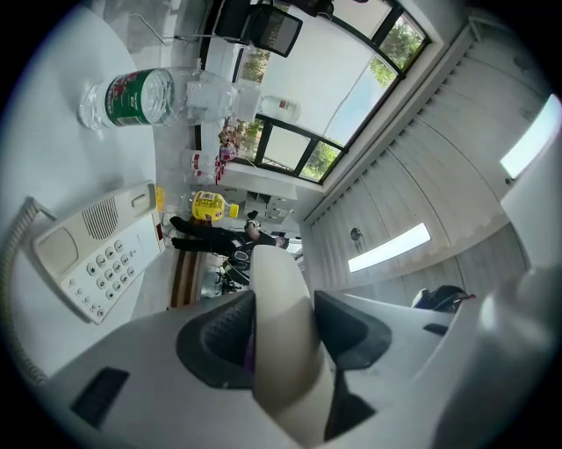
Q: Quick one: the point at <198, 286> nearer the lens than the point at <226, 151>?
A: No
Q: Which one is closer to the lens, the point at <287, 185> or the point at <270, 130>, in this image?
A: The point at <270, 130>
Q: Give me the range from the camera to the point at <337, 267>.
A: 2.56 meters
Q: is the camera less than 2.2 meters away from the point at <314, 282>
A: No
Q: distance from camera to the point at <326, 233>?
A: 3.10 meters
